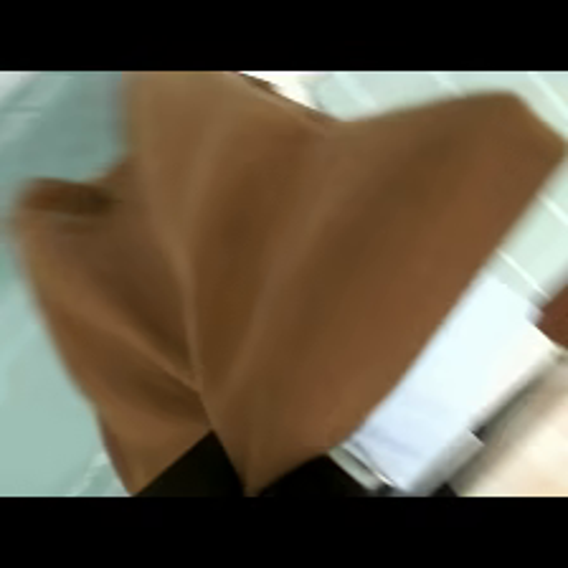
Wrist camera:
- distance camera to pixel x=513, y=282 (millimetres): 492
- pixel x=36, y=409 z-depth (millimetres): 487
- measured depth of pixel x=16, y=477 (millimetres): 494
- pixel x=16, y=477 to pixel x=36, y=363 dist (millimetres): 101
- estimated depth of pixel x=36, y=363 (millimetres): 481
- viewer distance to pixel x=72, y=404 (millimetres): 488
